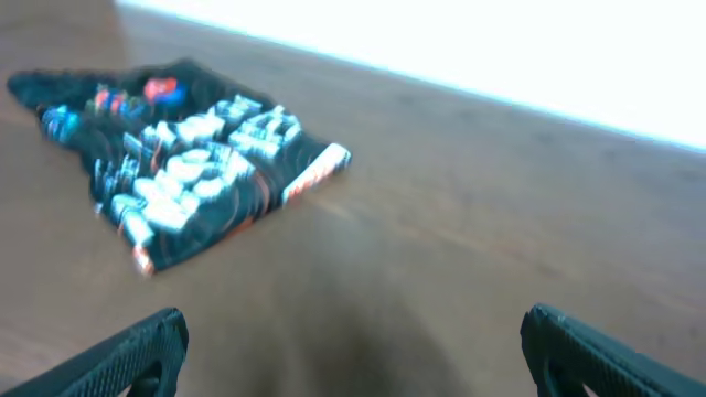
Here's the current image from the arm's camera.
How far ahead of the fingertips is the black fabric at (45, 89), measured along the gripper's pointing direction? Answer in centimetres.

25.9 cm along the approach axis.

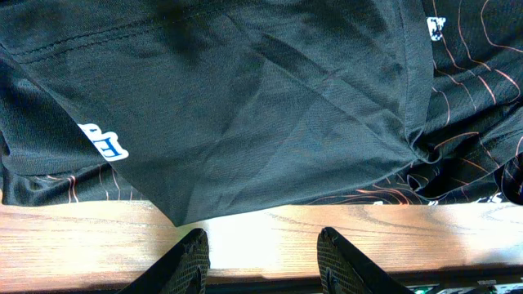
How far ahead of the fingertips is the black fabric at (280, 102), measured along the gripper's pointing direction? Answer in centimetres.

6.9 cm along the approach axis.

